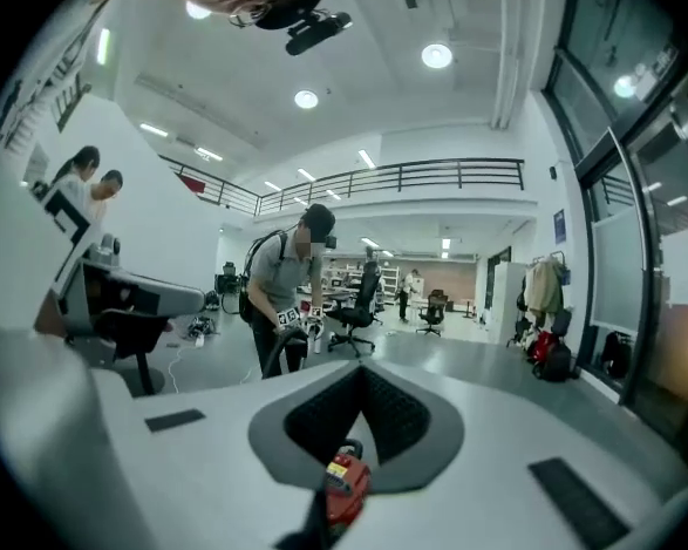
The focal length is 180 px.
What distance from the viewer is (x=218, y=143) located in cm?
560.8

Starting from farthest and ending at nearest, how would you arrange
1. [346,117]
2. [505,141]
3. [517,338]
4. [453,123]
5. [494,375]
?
[346,117] → [453,123] → [505,141] → [517,338] → [494,375]

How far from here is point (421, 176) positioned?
3.368m

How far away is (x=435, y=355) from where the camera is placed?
2185 mm

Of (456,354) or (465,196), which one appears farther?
(465,196)

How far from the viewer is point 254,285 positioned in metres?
0.917

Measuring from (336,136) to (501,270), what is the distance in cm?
564.8

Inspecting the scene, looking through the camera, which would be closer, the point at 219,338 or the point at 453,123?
the point at 219,338

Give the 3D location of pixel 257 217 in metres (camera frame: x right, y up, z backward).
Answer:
(-3.015, 1.961, -5.696)

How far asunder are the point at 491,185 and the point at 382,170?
8.215ft

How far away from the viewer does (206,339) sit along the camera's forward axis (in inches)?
81.63

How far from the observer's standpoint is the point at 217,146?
18.879ft

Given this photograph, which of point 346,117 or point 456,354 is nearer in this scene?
point 456,354

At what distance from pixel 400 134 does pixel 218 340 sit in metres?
5.781

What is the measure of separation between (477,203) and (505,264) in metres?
1.412

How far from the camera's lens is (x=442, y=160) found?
3.075 metres

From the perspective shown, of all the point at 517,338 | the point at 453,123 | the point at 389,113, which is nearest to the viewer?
the point at 517,338

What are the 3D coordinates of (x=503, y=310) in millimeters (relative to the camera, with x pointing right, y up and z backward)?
(3120, -713, -2659)

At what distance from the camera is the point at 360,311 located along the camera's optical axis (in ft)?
7.254

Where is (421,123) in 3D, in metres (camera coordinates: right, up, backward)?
(1.829, 3.776, -3.314)

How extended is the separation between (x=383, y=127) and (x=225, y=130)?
5.848 m

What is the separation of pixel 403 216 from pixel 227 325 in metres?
3.962

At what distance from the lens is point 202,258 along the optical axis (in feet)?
11.451
